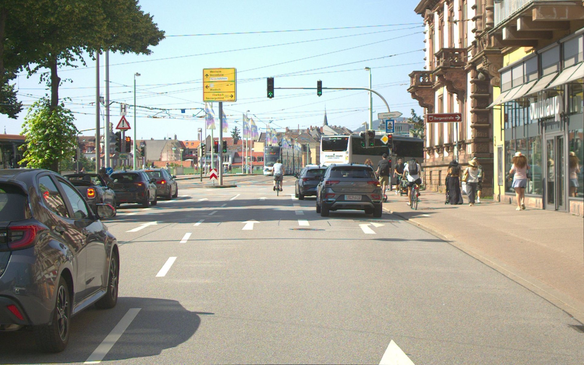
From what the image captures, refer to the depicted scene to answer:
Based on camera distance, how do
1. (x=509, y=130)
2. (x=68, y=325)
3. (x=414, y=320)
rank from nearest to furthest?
1. (x=68, y=325)
2. (x=414, y=320)
3. (x=509, y=130)

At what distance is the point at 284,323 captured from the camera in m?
9.88

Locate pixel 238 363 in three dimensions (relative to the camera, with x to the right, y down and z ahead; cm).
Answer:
(-40, 140, 797)

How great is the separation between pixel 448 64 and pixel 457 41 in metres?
4.55

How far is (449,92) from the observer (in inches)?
2083

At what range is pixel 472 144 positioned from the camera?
45.3 meters

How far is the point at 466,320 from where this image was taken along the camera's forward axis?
10.3 m

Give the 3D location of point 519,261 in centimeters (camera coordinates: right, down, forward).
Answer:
(361, 129, 1634)

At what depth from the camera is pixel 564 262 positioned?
15999 millimetres

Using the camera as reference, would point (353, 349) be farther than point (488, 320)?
No

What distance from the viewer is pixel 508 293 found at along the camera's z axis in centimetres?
1252

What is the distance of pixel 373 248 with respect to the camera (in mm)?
18293

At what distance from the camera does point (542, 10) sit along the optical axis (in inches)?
1091

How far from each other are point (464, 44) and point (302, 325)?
40.1m

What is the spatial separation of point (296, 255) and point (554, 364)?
8.88 metres

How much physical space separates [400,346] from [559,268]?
23.3 feet

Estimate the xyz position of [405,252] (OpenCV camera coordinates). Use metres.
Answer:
(1.97, 1.25, 17.81)

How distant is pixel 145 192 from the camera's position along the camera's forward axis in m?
39.2

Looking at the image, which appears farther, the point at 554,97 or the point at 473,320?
the point at 554,97

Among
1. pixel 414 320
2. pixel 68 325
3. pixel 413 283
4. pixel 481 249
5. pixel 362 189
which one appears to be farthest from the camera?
pixel 362 189

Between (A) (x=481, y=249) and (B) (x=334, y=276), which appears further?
(A) (x=481, y=249)

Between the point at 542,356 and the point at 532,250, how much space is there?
31.3 feet

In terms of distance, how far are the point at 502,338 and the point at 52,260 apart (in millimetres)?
4063
